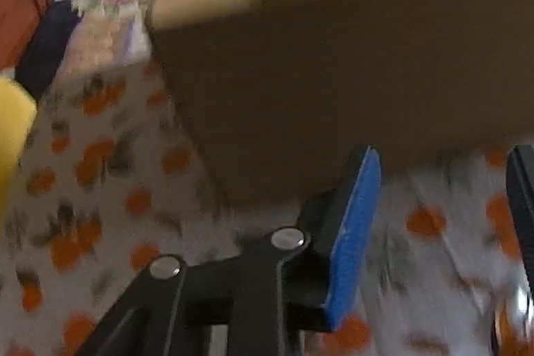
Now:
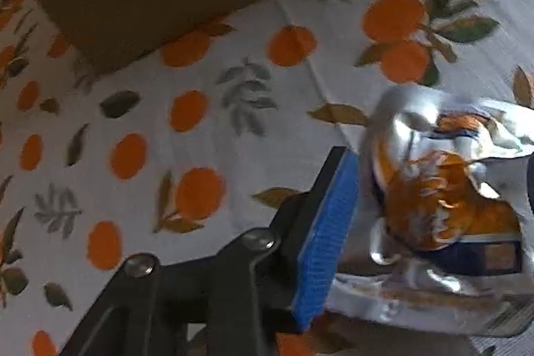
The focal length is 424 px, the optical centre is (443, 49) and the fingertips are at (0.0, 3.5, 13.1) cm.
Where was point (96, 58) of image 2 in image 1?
[229, 189]
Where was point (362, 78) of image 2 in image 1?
[488, 257]
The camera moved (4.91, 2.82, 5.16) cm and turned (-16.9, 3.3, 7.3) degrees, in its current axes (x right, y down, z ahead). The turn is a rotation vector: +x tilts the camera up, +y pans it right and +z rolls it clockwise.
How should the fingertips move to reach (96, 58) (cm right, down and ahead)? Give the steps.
In image 1: (229, 189)
Lens distortion: too large to triangulate
Depth by eye ~ 14.5 cm
Right of the camera ~ -15.9 cm
Down from the camera ~ 0.4 cm
From the fingertips = (right, down, depth) - fingertips = (-15.9, 0.4, 14.5) - (0.0, 3.5, 13.1) = (-15.9, -3.1, 1.4) cm
Between the fingers? no
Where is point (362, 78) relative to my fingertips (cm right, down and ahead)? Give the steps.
In image 1: (488, 257)
Lens distortion: large, but it mostly cancels out here
Corrected for the turn = (488, 257) rotated by (16.9, -3.3, -7.3) degrees = (477, 112)
Disparity in x = 477 - 362 = 115 px
Pixels from centre = 477 - 443 = 34 px
Depth = (focal length * move right - pixels from centre * move ahead) / disparity = (424 * 4.91 - 34 * 5.16) / 115 = (2081.84 - 175.44) / 115 = 1906.4 / 115 = 16.6 cm
Right of the camera = (x - centre x) * depth / focal length = (362 - 443) * 16.6 / 424 = -3.2 cm
Down from the camera = (y - centre y) * depth / focal length = (78 - 49) * 16.6 / 424 = 1.1 cm
From the fingertips = (right, down, depth) - fingertips = (-3.2, 1.1, 16.6) - (0.0, 3.5, 13.1) = (-3.2, -2.4, 3.5) cm
Between the fingers? no
